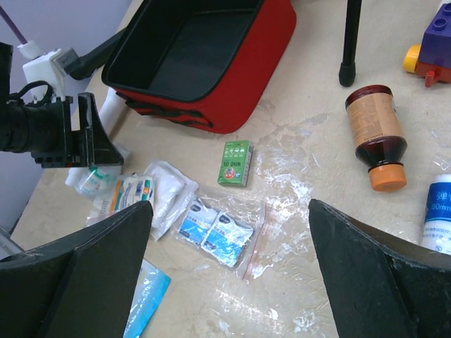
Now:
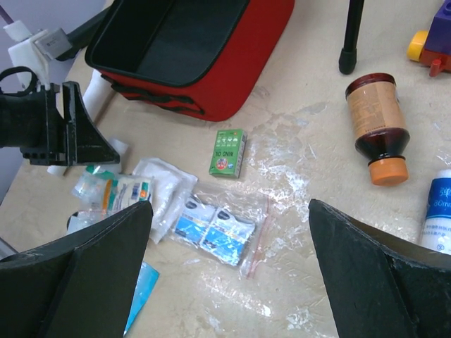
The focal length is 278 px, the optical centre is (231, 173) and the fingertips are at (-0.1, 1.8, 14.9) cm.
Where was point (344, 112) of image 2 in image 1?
[345, 122]
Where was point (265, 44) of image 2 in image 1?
[269, 60]
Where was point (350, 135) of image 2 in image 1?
[351, 144]
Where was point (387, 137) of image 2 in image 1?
[385, 145]
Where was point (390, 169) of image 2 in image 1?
[389, 175]
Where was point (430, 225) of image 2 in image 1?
[429, 228]
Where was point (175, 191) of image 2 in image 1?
[178, 194]
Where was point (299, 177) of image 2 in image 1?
[303, 185]
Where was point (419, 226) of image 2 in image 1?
[419, 229]
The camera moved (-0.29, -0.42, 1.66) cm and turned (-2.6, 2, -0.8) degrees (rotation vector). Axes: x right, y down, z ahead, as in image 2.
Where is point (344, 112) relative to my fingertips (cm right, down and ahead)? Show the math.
Same point in image 1: (345, 122)
Lens distortion: small
With the camera's turn undone = (345, 122) rotated by (2.6, -2, 0.8) degrees = (336, 111)
Shift in x = 336 − 344 = -8 px, too small to triangulate
Estimated depth ≈ 29.8 cm
Right of the camera = (x − centre x) × depth / focal length = (344 − 231) × 29.8 / 278 = 12.1 cm
Down from the camera = (y − centre y) × depth / focal length = (112 − 173) × 29.8 / 278 = -6.5 cm
Offset = (right, down, depth) − fingertips = (12.1, -6.5, 29.8) − (-0.1, 1.8, 14.9) = (12.2, -8.3, 14.9) cm
Is that point where the fingertips would close? no
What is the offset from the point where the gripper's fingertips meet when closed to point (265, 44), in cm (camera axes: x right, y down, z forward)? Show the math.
Same point in image 1: (269, 60)
Lens distortion: small
With the camera's turn undone = (269, 60) rotated by (2.6, -2, 0.8) degrees = (261, 46)
Shift in x = 261 − 265 = -4 px, too small to triangulate
Estimated depth ≈ 34.5 cm
Right of the camera ≈ 4.3 cm
Down from the camera ≈ -16.2 cm
Offset = (right, down, depth) − fingertips = (4.3, -16.2, 34.5) − (-0.1, 1.8, 14.9) = (4.4, -18.0, 19.6) cm
Is that point where the fingertips would close? no
